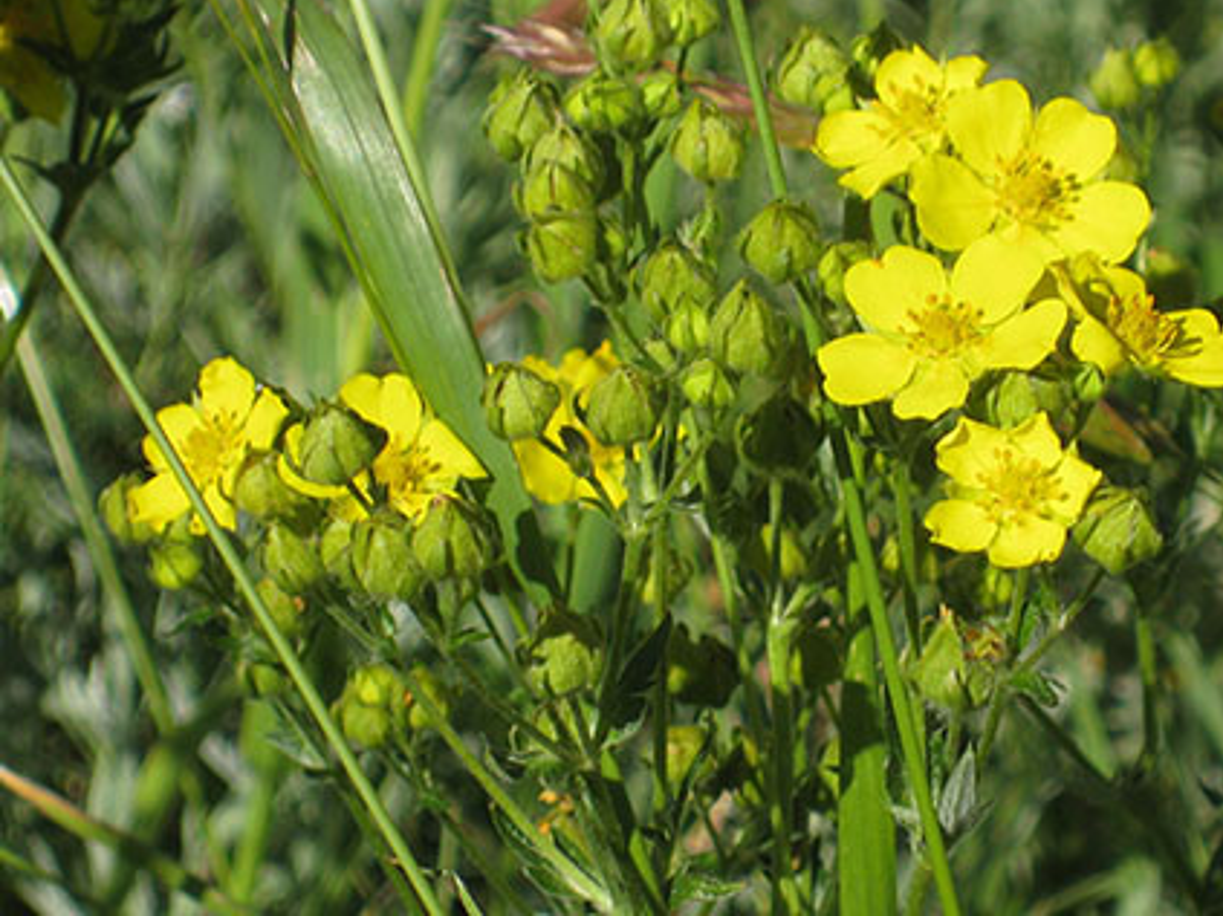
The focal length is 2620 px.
what is distance of the green seed pod seen at (747, 333) to the camera
In inches, please.
Around 8.3 in.
What is the length of the yellow flower seen at (938, 327) at its widest or tallest, whichever is longer, in inches?
Around 0.8 in.
distance from camera to the yellow flower cluster seen at (998, 287), in inches?
Around 8.3 in.
